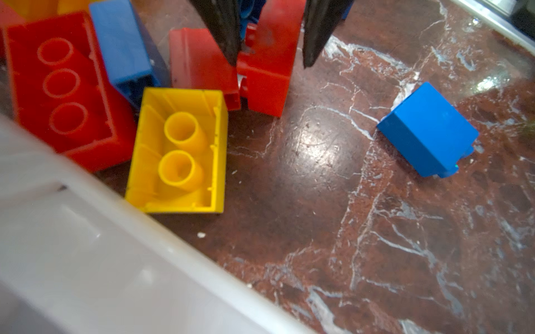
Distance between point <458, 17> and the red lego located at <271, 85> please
approximately 17.5 centimeters
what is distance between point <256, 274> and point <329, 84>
approximately 10.8 centimeters
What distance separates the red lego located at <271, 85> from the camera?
approximately 8.5 centimeters
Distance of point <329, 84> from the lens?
approximately 11.8 centimeters
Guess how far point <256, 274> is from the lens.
approximately 8.7 centimeters
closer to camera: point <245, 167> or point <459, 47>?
point <245, 167>
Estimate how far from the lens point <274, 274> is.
approximately 8.8 centimeters
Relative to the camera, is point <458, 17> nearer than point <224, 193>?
nope
